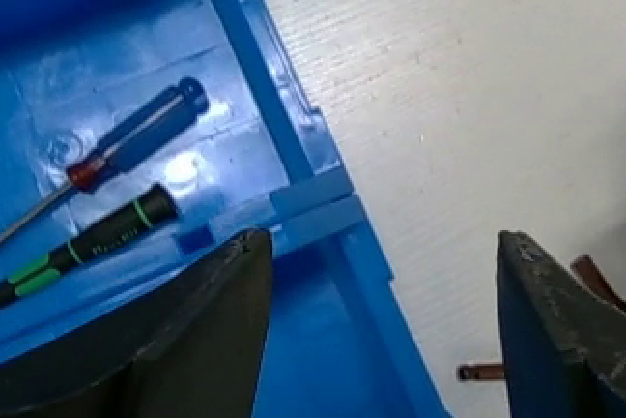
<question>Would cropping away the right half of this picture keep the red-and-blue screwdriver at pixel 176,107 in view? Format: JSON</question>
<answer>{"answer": "yes"}</answer>
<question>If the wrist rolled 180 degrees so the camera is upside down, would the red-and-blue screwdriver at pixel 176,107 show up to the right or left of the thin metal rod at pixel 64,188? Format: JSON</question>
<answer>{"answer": "left"}</answer>
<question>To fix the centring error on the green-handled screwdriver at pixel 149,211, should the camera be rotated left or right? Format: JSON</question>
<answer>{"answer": "left"}</answer>
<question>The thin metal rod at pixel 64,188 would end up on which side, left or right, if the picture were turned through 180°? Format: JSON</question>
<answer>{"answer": "right"}</answer>
